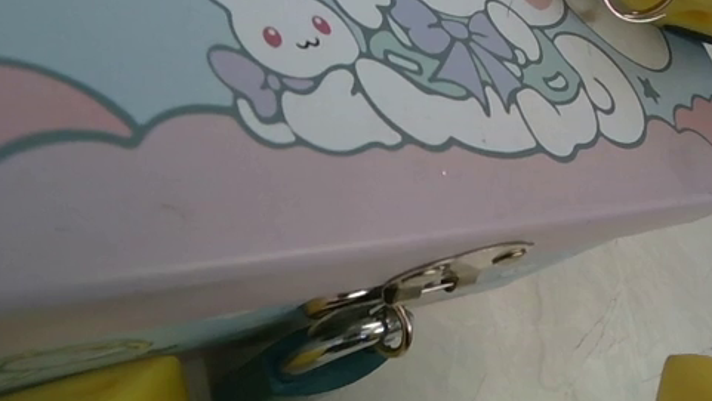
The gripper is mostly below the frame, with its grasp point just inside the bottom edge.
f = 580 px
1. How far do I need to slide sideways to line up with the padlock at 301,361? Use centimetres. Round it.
2 centimetres left
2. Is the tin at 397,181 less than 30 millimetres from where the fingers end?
no
